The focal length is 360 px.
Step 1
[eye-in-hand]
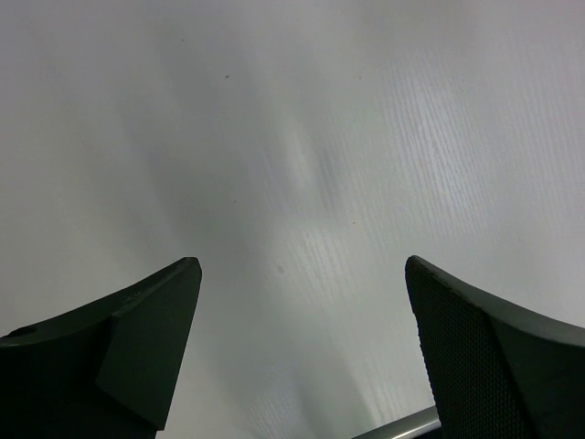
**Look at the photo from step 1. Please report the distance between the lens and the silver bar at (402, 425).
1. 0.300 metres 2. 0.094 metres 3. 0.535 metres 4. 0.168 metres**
1

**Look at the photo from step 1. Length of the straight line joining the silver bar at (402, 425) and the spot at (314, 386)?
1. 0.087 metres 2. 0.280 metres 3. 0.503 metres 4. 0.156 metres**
1

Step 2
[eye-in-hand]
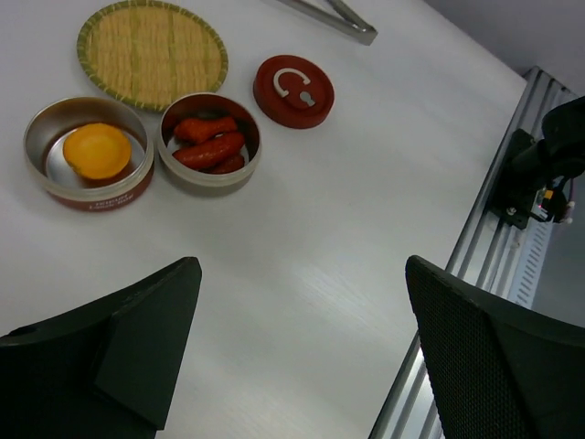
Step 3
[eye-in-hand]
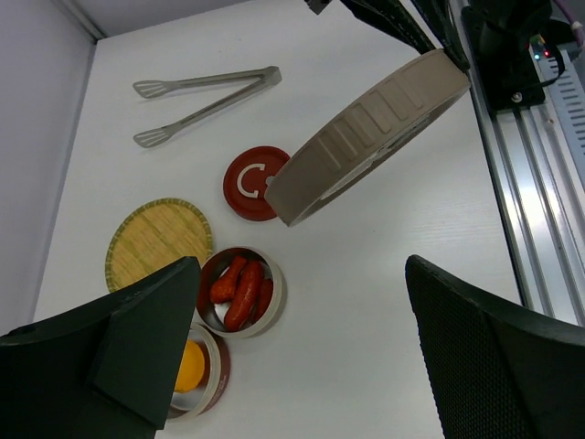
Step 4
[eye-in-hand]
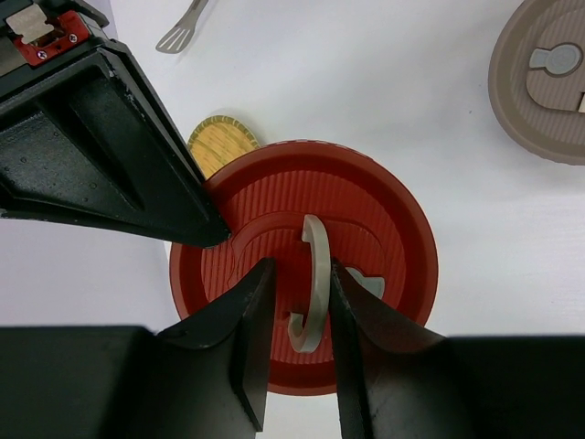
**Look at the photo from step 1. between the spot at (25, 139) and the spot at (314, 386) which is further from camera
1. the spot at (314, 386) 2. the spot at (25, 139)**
1

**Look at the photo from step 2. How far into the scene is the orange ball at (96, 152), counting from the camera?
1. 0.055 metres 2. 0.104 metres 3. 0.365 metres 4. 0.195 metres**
3

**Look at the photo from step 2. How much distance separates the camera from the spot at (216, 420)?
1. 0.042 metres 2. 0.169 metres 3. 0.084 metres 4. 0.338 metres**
4

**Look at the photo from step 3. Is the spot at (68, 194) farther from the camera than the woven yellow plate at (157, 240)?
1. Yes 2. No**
1

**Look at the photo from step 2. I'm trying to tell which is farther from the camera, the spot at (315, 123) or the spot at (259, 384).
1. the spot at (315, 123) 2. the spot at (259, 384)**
1

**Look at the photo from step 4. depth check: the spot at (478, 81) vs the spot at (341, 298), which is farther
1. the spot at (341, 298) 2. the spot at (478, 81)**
2

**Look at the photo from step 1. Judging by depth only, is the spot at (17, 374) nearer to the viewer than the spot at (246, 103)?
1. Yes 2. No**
1

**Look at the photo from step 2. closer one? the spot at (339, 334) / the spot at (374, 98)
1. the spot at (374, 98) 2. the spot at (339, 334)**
2

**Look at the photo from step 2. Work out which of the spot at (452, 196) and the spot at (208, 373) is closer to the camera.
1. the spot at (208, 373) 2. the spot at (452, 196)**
1

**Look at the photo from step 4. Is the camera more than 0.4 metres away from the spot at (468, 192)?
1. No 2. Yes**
1

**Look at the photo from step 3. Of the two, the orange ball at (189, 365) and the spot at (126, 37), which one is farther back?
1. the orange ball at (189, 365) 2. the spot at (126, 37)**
2

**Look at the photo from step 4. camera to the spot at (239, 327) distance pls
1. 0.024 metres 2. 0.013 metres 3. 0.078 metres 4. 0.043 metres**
3

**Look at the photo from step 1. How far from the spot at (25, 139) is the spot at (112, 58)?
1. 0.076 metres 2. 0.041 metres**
1

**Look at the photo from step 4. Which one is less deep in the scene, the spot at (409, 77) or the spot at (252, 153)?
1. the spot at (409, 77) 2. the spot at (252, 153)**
2

